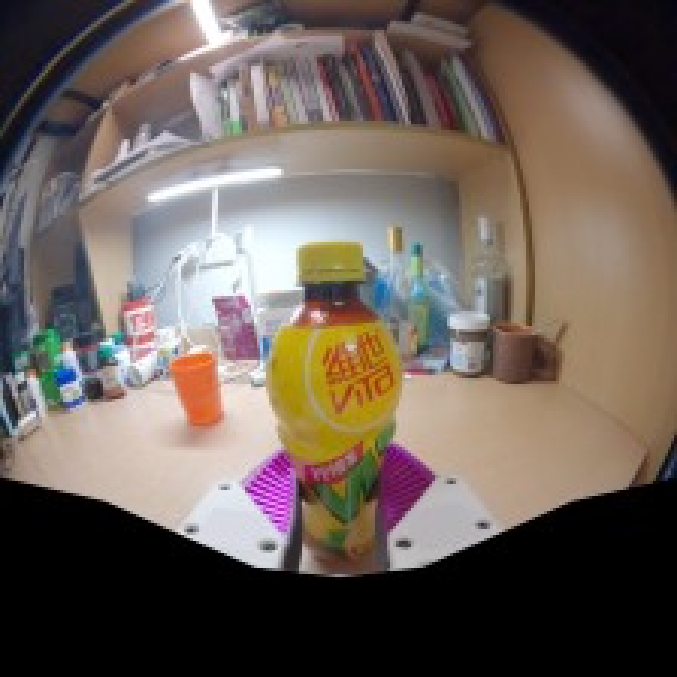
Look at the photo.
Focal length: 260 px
> how far past pixel (412, 285) is pixel (364, 213), depth-wise
roughly 16.9 cm
> Say whether pixel (358, 176) is located less than 100 cm from the camera that shot this.
yes
> How far back from the lens is pixel (545, 315)?
roughly 40.1 cm
